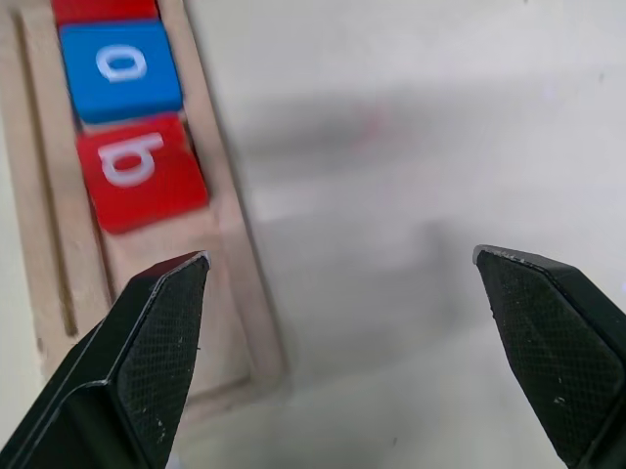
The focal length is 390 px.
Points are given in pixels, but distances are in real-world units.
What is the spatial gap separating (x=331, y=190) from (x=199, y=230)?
5.0cm

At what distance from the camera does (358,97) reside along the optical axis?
15.8cm

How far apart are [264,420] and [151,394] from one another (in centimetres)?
6.1

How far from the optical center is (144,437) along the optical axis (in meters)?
0.063

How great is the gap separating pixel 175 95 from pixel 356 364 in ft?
0.356

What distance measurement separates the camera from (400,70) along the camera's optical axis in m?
0.166

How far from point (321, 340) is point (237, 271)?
0.036 meters

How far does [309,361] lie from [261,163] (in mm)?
71

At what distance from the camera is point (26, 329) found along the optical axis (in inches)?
4.37

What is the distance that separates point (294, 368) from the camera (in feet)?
0.407

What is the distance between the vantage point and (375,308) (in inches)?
5.33

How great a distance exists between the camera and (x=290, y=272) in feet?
0.436

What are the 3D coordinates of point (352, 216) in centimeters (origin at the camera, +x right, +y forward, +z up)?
(1.6, 14.3, 0.7)

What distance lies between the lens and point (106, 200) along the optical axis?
4.49 inches

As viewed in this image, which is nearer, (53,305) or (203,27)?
(53,305)

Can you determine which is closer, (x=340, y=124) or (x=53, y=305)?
(x=53, y=305)

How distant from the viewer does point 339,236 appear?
0.460ft

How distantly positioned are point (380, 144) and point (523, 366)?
3.91 inches

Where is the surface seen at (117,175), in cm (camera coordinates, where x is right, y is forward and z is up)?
(-5.8, 11.6, 1.8)

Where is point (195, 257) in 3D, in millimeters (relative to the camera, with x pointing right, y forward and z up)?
(-27, 92, -5)

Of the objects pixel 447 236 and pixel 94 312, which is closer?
pixel 94 312
